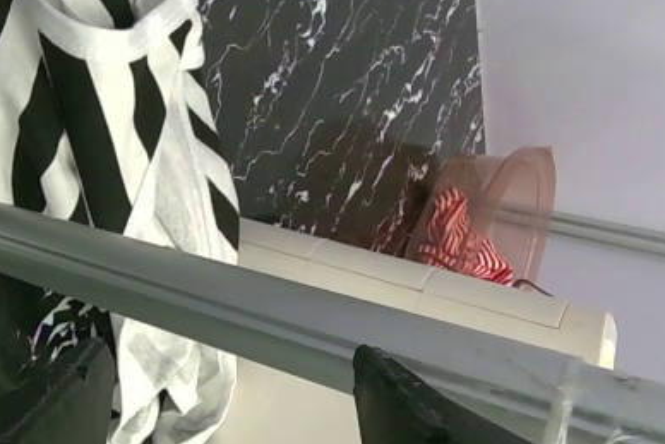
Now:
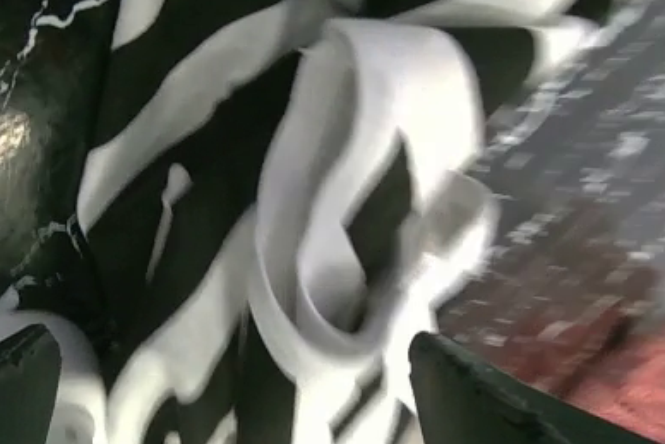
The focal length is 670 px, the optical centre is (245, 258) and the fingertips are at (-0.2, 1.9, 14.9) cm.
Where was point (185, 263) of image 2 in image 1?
out of view
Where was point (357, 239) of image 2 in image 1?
out of view
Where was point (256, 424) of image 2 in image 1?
[77, 120]
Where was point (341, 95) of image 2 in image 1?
out of view
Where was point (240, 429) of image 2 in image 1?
[72, 142]
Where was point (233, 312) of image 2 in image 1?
[34, 49]
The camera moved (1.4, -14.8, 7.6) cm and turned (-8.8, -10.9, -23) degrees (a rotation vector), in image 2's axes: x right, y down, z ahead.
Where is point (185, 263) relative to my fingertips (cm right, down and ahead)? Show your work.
In image 1: out of view, so can't triangulate
Depth by eye: about 16.3 cm
Right of the camera = (x - centre x) * depth / focal length = (185 - 245) * 16.3 / 670 = -1.5 cm
Down from the camera = (y - centre y) * depth / focal length = (263 - 258) * 16.3 / 670 = 0.1 cm
Offset = (right, down, depth) - fingertips = (-1.5, 0.1, 16.3) - (-0.2, 1.9, 14.9) = (-1.3, -1.8, 1.4) cm
If I closed now, would that point be between the fingertips? no
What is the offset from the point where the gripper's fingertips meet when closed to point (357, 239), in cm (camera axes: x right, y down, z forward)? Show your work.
In image 1: out of view, so can't triangulate
Depth by eye: about 17.0 cm
Right of the camera = (x - centre x) * depth / focal length = (357 - 245) * 17.0 / 670 = 2.8 cm
Down from the camera = (y - centre y) * depth / focal length = (239 - 258) * 17.0 / 670 = -0.5 cm
Offset = (right, down, depth) - fingertips = (2.8, -0.5, 17.0) - (-0.2, 1.9, 14.9) = (3.0, -2.4, 2.1) cm
If I closed now, would that point be between the fingertips? no
